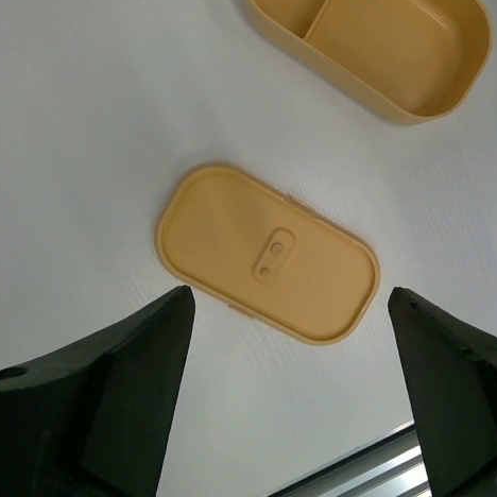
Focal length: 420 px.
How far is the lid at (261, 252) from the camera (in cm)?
34.4
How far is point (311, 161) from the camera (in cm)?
33.9
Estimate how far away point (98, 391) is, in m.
0.077
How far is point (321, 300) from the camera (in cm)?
34.8
